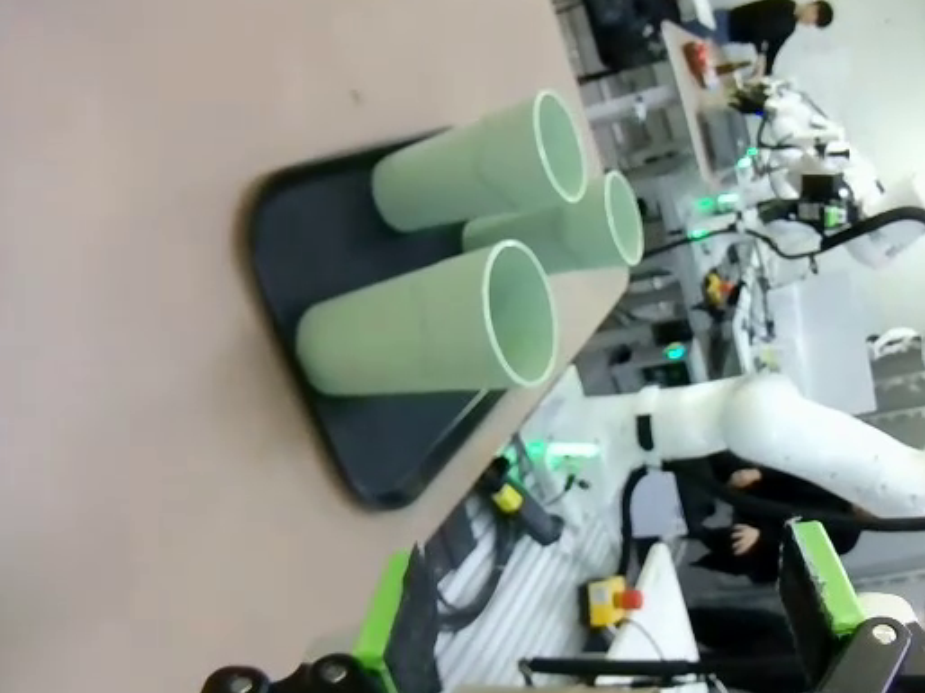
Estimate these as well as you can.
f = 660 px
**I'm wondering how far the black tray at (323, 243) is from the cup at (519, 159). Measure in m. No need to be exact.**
Approx. 0.16 m.

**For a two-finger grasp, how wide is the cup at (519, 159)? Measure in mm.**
Approx. 69 mm.

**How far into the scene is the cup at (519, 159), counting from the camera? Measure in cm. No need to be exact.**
Approx. 45 cm.

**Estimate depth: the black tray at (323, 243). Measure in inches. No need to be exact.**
Approx. 18 in.

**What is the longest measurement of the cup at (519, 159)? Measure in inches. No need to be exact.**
Approx. 7 in.

